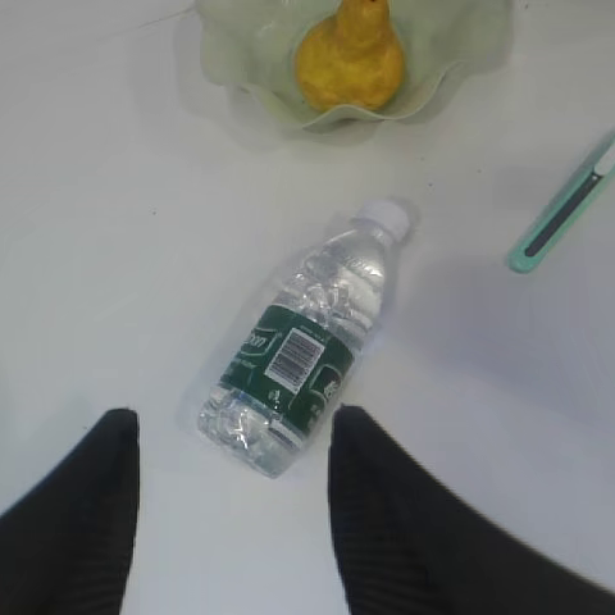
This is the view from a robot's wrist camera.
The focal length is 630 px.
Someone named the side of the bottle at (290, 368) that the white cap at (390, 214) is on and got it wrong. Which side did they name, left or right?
left
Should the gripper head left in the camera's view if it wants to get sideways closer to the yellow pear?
no
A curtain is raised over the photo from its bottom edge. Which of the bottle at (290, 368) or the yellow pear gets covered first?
the bottle
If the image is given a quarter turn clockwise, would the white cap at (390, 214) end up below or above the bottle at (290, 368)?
below
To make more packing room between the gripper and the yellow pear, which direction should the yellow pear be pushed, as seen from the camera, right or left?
right
